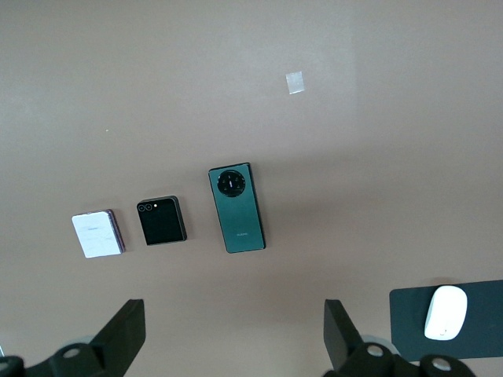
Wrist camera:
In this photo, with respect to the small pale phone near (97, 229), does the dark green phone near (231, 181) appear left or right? Right.
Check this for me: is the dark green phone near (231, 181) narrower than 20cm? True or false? True.
